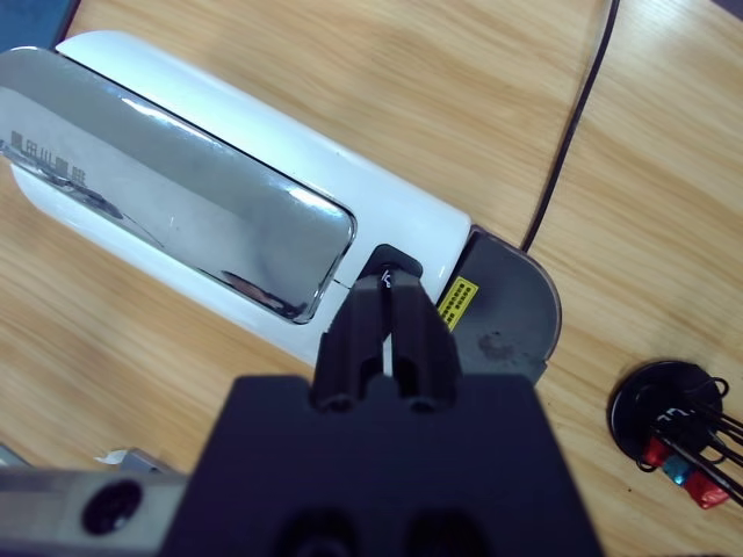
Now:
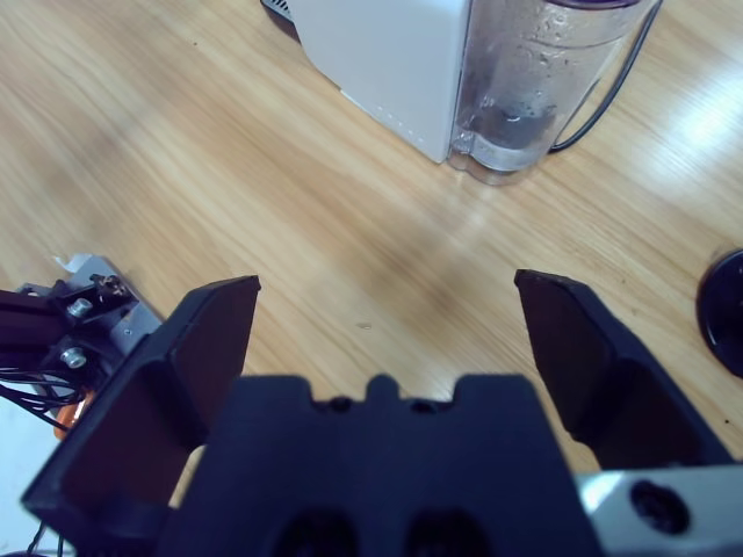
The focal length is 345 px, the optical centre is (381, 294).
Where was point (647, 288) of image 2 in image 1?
[567, 406]
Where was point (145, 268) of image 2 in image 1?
[172, 451]
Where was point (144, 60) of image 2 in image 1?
[85, 260]
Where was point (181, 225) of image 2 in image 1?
[187, 413]
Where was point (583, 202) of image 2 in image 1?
hidden
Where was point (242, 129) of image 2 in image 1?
[206, 320]
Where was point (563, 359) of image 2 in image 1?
on the gripper
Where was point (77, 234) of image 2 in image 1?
[103, 433]
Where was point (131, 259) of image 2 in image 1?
[157, 446]
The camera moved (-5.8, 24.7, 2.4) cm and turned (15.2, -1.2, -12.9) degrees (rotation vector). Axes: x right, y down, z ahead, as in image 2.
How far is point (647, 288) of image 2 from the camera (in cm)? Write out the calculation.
Match in image 1: (567, 406)
Lens distortion: small
Without the rotation = (567, 406) rotated by (-15.2, 1.2, 12.9) degrees = (560, 571)
Shift in y = 571 - 288 = 283 px
Pixels from centre = 571 - 294 = 277 px
Depth = (focal length × move down - pixels from centre × move ahead) / shift = (345 × 24.7 - 277 × 2.4) / 283 = (8521.5 - 664.8) / 283 = 7856.7 / 283 = 27.8 cm
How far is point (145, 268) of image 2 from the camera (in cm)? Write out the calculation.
Match in image 1: (172, 451)
Lens distortion: small
Without the rotation = (172, 451) rotated by (-15.2, 1.2, 12.9) degrees = (106, 513)
Shift in y = 513 - 268 = 245 px
Pixels from centre = 513 - 294 = 219 px
Depth = (focal length × move down - pixels from centre × move ahead) / shift = (345 × 24.7 - 219 × 2.4) / 245 = (8521.5 - 525.6) / 245 = 7995.9 / 245 = 32.6 cm
